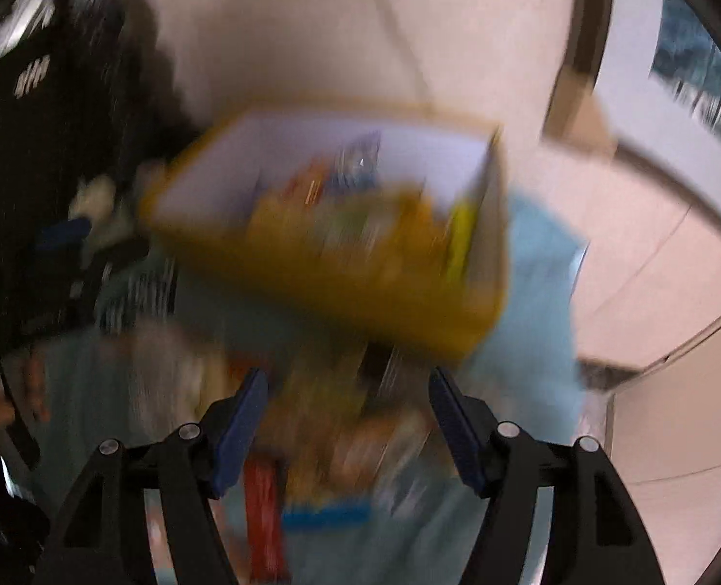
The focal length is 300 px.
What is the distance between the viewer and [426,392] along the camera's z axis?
0.714 ft

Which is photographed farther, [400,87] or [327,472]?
[400,87]

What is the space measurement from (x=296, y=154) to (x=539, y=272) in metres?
0.363

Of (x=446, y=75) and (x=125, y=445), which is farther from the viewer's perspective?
(x=446, y=75)

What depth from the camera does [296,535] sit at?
0.184 m

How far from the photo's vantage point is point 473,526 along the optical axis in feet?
0.584

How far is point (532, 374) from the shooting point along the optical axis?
246mm

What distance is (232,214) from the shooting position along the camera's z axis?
37.1 centimetres

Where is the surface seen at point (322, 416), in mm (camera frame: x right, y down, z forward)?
(-25, 85, 191)

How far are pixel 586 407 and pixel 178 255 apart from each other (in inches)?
52.84

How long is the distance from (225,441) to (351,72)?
40.7 cm

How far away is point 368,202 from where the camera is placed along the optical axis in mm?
337

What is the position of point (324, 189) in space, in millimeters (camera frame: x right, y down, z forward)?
(-46, -134, 370)

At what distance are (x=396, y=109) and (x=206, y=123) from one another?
360 millimetres

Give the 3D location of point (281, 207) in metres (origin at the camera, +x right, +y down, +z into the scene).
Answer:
(-0.080, -0.087, 0.291)

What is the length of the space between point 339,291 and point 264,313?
0.394ft

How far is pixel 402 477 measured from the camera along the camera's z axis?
0.696 feet

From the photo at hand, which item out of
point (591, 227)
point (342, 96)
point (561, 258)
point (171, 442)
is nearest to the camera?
point (171, 442)

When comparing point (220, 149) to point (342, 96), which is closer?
point (220, 149)

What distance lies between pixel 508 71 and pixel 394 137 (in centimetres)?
17.2

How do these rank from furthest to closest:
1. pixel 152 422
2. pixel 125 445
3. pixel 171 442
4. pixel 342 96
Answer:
pixel 342 96
pixel 125 445
pixel 152 422
pixel 171 442

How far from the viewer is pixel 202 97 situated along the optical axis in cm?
37.4

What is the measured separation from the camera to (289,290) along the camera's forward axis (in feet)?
0.792
